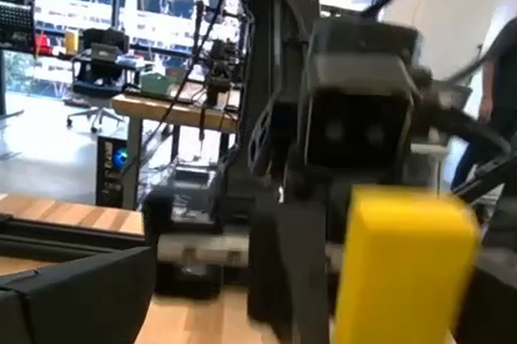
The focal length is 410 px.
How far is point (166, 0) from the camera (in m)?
3.91
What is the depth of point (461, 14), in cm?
389.1
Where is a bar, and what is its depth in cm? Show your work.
Pixel: (401, 291)
Edge pixels: (337, 296), (458, 312)
Span in the image = √((458 − 337)² + (312 − 296)²) = 122 px
True span ≈ 2.6 cm
Depth = focal length × true span / span in the image = 410 × 2.6 / 122 = 8.7 cm
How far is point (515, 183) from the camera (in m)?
0.52
